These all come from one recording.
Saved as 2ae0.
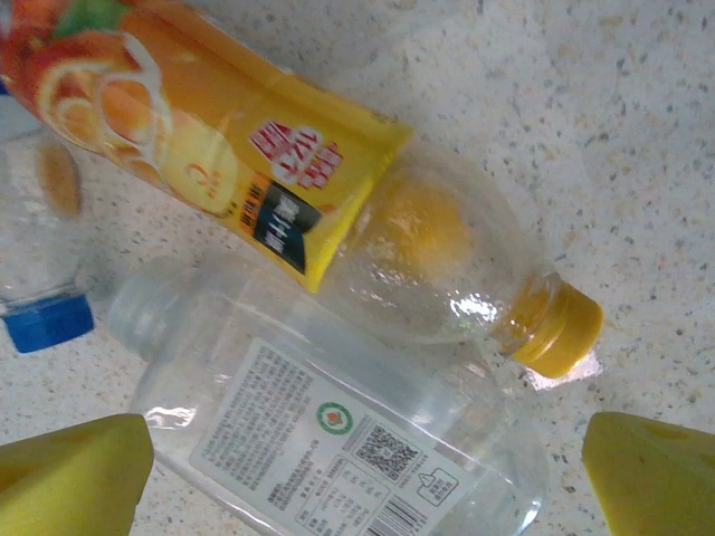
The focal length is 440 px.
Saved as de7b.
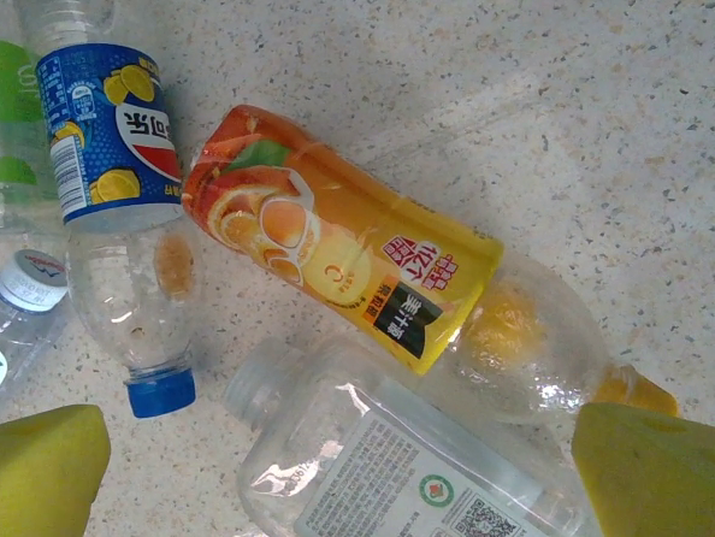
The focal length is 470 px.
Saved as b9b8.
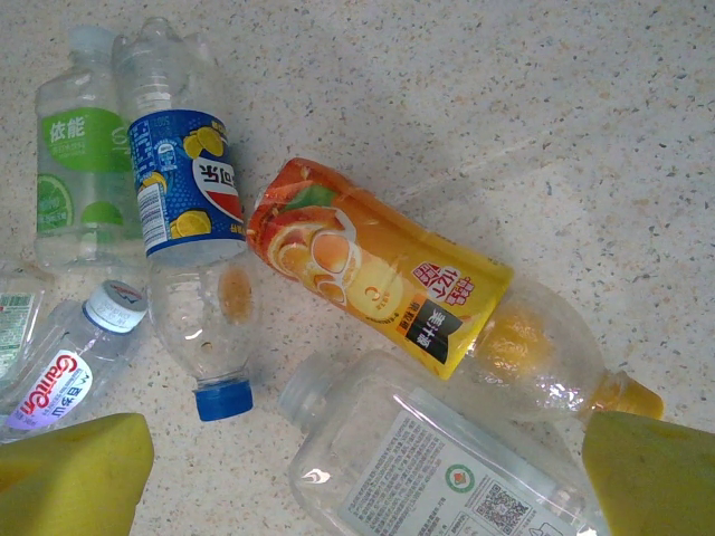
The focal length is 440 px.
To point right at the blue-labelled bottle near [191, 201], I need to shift nine centimetres to the left and zero centimetres up.
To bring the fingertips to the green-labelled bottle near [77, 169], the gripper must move seventeen centimetres to the left, one centimetre up and nineteen centimetres forward.
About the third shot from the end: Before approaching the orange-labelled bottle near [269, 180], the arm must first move three centimetres to the left and four centimetres up.
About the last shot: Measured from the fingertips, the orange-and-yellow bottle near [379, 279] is eleven centimetres away.
